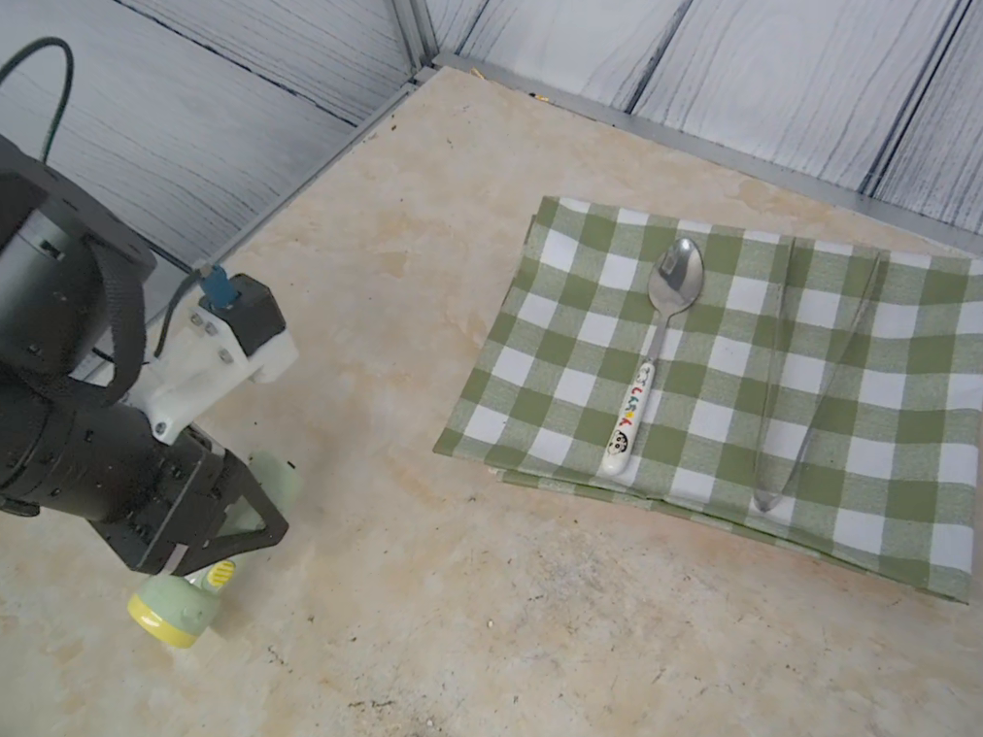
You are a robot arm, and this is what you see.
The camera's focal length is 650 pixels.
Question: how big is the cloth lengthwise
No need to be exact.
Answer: 307 millimeters

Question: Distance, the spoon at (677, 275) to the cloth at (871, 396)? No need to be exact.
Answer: 144 millimeters

